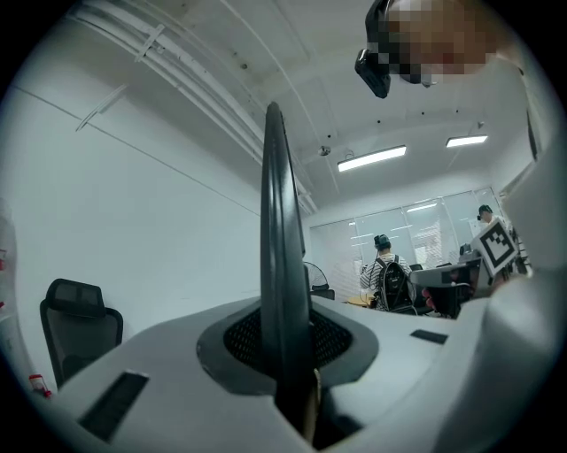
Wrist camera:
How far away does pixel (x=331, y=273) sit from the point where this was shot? 266.6 cm
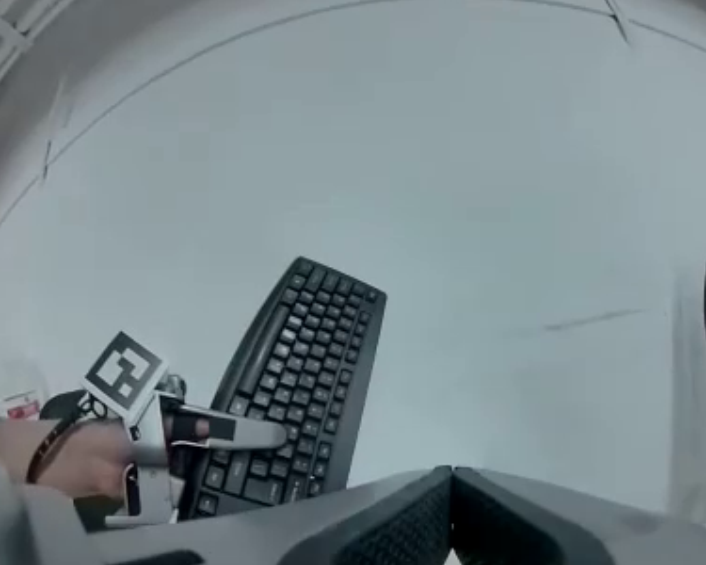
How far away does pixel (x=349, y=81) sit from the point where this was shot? 76.0 cm
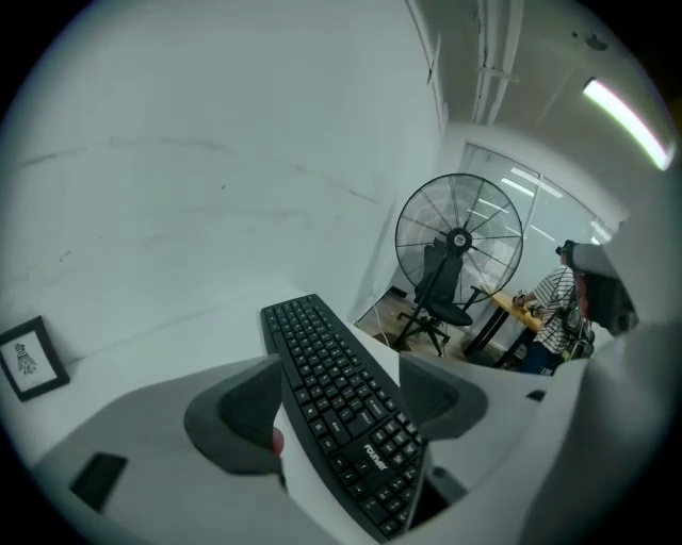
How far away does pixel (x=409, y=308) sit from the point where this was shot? 203.1 cm
